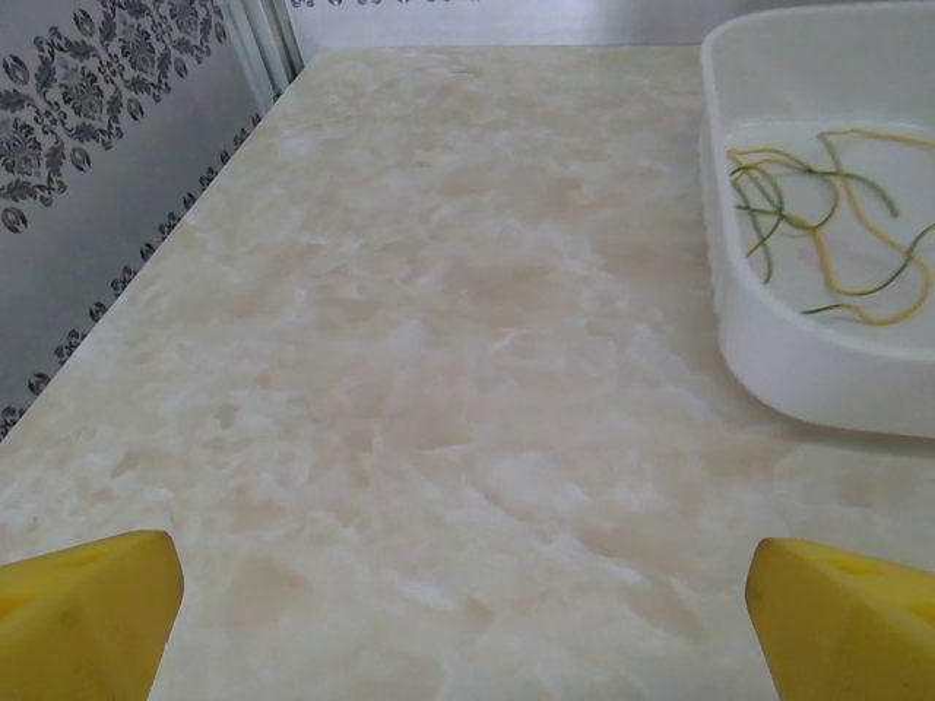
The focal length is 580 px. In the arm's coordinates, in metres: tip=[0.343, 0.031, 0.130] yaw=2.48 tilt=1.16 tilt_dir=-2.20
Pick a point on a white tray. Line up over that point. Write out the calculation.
White tray: pixel (791, 73)
Going straight down, the gripper lands at: (493, 699)
Error right in the image ≈ 0.186 m
Error up in the image ≈ 0.303 m
Image right, in the arm's axes = (cos(yaw), sin(yaw)) = (cos(2.48), sin(2.48)) = (-0.789, 0.614)
Image up, in the arm's axes = (-sin(yaw), cos(yaw)) = (-0.614, -0.789)
Move = error right * image right + error up * image up = 0.186 * (-0.789, 0.614) + 0.303 * (-0.614, -0.789) = (-0.333, -0.125) m
Target = tip + move = (0.343, 0.031) + (-0.333, -0.125) = (0.010, -0.094) m
Length of the move = sqrt((-0.333)^2 + (-0.125)^2) = 0.356 m
Lined up already (within 0.02 m)? 0.356 >= 0.02, so no
